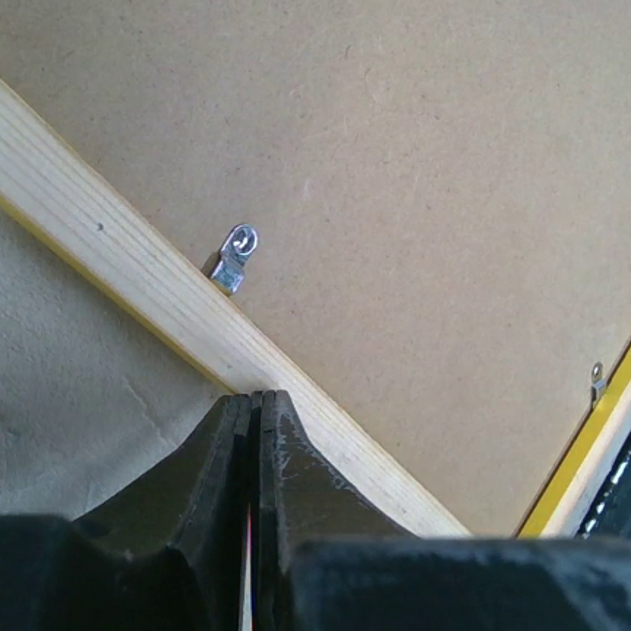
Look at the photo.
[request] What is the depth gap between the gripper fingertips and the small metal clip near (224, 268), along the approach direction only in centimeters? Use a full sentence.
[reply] The along-axis distance from the fingertips to the small metal clip near (224, 268) works out to 2.0 centimeters.
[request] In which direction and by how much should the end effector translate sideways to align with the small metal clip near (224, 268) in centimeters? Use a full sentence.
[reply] The TCP must translate sideways to align with the small metal clip near (224, 268), by 0.6 centimeters to the left.
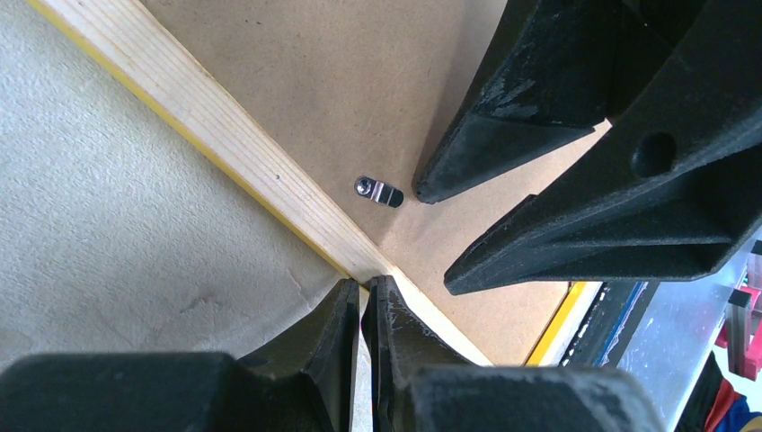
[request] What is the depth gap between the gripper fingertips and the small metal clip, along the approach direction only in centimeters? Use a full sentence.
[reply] The along-axis distance from the fingertips to the small metal clip works out to 2.7 centimeters.
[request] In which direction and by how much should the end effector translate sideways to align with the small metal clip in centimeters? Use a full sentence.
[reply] The TCP must translate sideways to align with the small metal clip, by 0.3 centimeters to the right.
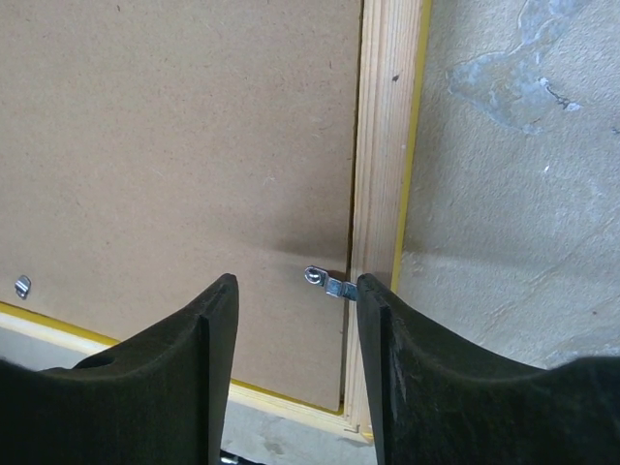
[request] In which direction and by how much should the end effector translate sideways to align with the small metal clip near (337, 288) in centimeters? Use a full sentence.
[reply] The TCP must translate sideways to align with the small metal clip near (337, 288), by 1.5 centimeters to the right.
